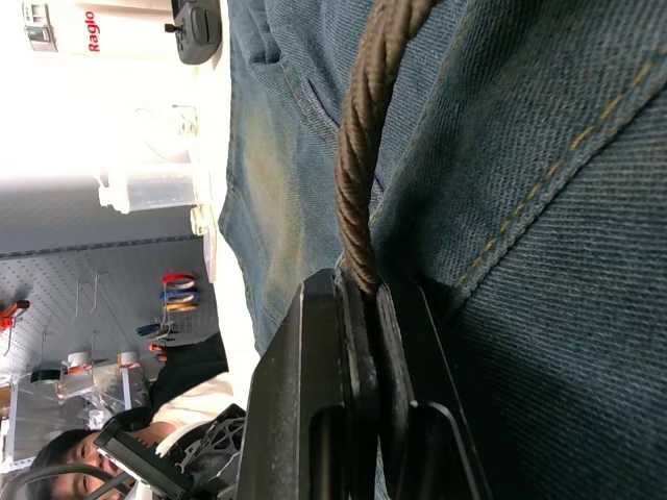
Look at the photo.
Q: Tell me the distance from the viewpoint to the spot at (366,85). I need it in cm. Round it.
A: roughly 7 cm
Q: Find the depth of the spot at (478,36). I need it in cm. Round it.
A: roughly 7 cm
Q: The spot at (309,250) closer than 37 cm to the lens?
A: yes
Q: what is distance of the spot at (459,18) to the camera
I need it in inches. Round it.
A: roughly 3 in
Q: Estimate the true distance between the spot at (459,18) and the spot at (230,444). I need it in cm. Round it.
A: roughly 22 cm
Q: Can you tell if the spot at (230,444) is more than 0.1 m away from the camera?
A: yes
